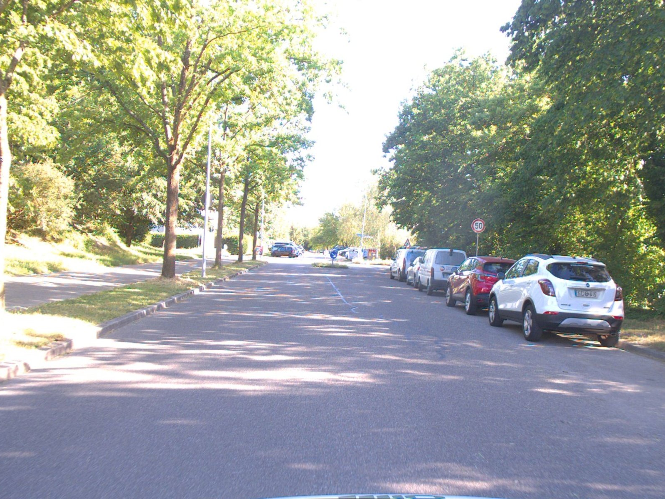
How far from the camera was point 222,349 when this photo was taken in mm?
10080

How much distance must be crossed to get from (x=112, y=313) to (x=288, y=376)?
6418 mm

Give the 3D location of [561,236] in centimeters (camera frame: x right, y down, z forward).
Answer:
(756, -39, 2189)

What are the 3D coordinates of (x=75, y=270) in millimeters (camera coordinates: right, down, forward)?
(-10384, 800, 27534)

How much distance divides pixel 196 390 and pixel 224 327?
18.9ft

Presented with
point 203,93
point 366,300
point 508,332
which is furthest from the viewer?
point 203,93

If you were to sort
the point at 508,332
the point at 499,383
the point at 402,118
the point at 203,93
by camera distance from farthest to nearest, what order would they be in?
the point at 402,118
the point at 203,93
the point at 508,332
the point at 499,383

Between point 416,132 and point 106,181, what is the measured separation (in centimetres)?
1776

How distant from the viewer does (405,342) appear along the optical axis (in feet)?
37.1

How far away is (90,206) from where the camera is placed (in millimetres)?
38085

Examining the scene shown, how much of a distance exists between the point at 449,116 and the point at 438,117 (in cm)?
161

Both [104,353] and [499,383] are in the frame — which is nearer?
[499,383]

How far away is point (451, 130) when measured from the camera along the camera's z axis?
32.7 m

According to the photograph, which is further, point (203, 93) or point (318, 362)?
point (203, 93)

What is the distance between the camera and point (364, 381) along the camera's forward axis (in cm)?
787

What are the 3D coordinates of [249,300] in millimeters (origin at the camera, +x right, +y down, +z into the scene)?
(-2389, 1398, 19549)

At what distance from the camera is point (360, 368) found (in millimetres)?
8819

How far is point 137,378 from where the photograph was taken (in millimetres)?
7888

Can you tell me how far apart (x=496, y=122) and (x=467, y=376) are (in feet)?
65.5

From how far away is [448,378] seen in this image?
26.7ft

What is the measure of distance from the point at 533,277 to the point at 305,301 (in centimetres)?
768

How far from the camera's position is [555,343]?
12535 mm

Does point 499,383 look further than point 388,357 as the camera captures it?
No
